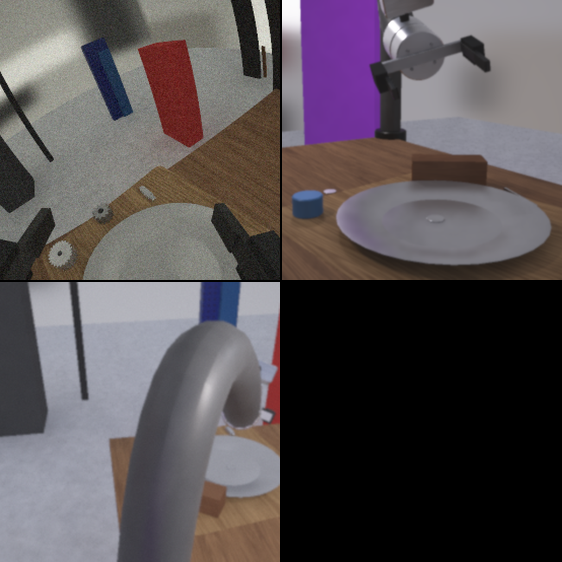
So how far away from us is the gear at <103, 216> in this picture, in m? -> 0.32 m.
